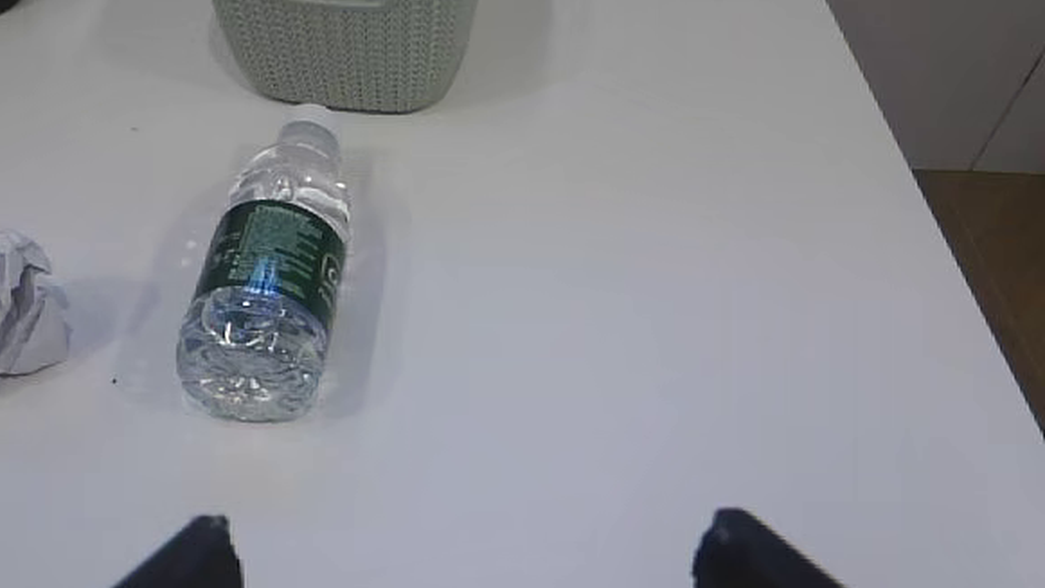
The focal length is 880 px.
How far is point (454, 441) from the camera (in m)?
0.386
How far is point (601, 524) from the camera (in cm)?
36.4
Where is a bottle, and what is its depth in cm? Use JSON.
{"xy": [259, 319], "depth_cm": 35.5}
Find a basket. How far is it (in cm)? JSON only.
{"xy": [339, 31], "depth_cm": 47.4}
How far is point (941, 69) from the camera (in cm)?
145.8
